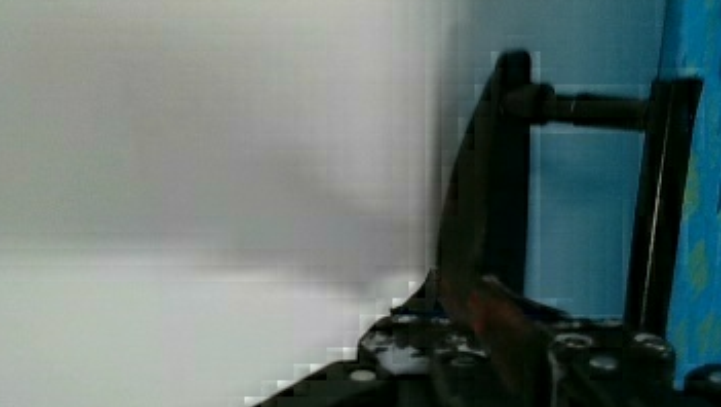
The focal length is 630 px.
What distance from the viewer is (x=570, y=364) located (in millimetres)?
119

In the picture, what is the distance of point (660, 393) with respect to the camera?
3.87 inches

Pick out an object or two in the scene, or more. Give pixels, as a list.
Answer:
- handle (664, 200)

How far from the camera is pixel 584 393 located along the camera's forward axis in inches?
4.43

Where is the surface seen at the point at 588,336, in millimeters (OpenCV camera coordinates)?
(45, 26, 128)

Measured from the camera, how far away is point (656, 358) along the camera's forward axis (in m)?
0.12

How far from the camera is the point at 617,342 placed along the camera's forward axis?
12.6cm

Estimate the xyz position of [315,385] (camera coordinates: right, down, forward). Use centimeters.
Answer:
(-0.7, 3.0, 10.4)

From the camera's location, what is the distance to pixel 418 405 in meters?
0.10

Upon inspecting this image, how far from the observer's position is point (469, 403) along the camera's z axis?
0.09m

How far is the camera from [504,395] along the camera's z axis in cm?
9.5
